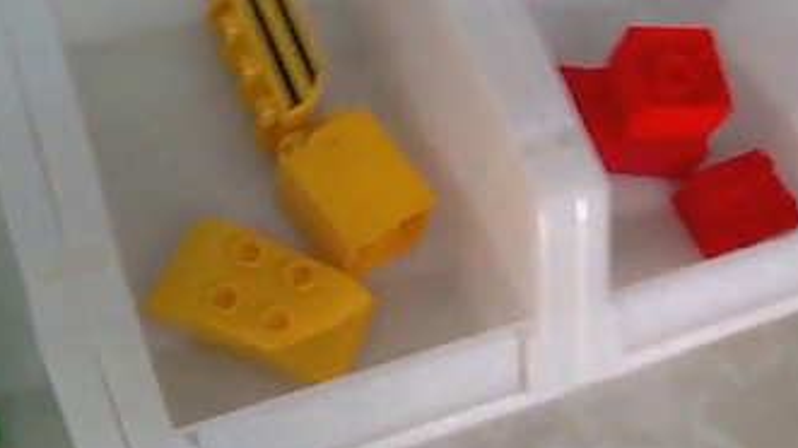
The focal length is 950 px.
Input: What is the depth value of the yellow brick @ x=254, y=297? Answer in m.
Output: Around 0.277 m.
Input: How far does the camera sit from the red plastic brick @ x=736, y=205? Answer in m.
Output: Around 0.324 m.
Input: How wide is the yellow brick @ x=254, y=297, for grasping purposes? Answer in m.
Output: Around 0.033 m.
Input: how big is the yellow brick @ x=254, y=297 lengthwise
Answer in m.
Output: Around 0.061 m.
